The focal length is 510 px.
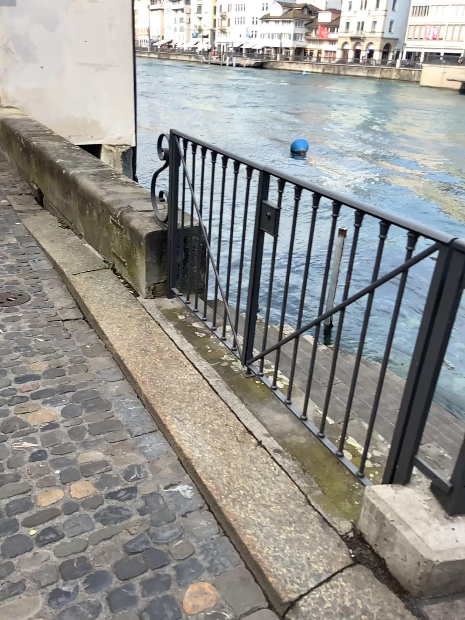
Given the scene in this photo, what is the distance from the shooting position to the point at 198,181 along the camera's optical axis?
109 inches

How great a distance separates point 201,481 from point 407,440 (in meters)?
0.79

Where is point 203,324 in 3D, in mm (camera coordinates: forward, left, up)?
(3020, 165, -126)

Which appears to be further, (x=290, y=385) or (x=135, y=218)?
(x=135, y=218)

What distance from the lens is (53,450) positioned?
2.10 metres

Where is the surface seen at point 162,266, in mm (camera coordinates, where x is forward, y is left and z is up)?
(3184, 430, 228)

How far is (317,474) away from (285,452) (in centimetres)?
16

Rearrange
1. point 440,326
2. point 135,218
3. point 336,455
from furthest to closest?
point 135,218 → point 336,455 → point 440,326

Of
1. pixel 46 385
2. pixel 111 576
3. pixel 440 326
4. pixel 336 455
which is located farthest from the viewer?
pixel 46 385

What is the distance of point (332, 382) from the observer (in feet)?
9.26

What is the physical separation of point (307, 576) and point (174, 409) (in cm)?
96

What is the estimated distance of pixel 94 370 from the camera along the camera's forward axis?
8.88ft

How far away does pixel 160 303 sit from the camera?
128 inches

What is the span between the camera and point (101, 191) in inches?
159

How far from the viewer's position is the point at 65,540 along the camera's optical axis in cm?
171

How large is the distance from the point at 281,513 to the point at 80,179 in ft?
11.4

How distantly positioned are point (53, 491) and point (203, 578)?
0.66 m

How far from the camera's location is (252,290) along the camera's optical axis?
2344 mm

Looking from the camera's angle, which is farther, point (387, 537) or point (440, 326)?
point (387, 537)

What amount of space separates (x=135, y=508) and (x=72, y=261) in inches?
99.4

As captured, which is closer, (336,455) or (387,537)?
(387,537)

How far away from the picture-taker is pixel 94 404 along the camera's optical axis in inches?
95.4

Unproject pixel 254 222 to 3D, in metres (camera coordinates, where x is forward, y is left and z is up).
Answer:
(2.22, -0.10, 0.35)
